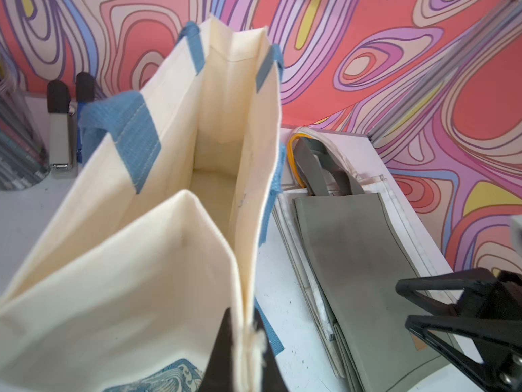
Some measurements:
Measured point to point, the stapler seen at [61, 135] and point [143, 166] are 30.8 cm apart.
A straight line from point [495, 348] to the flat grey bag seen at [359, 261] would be 24.0 cm long.
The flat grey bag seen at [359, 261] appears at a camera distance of 45.1 cm.
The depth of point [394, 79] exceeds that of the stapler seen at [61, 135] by 38.2 cm.
